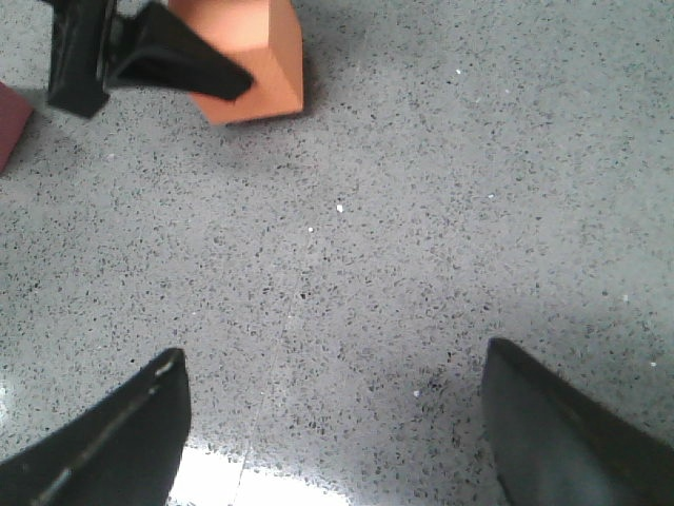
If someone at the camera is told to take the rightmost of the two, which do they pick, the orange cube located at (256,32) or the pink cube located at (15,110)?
the orange cube
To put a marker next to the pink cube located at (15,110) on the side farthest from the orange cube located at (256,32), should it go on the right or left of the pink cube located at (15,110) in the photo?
left
